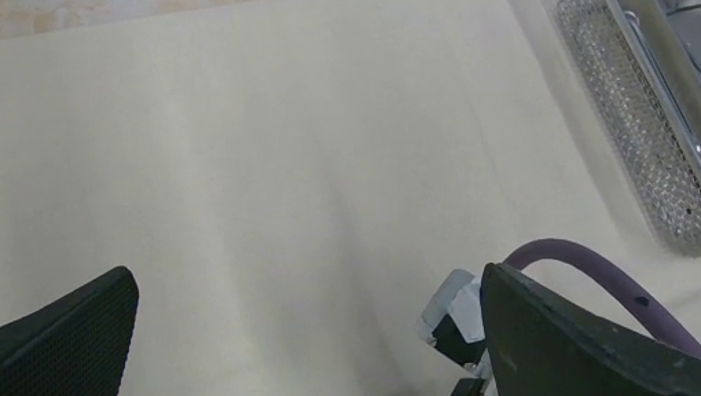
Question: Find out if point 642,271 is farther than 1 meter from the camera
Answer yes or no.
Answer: No.

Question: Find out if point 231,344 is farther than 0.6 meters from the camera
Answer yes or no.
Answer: No.

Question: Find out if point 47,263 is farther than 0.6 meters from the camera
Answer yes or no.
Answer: No.

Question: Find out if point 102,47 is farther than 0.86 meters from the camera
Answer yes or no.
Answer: No.

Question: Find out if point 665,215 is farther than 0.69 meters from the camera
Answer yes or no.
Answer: No.

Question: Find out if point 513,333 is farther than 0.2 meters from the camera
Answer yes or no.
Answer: No.

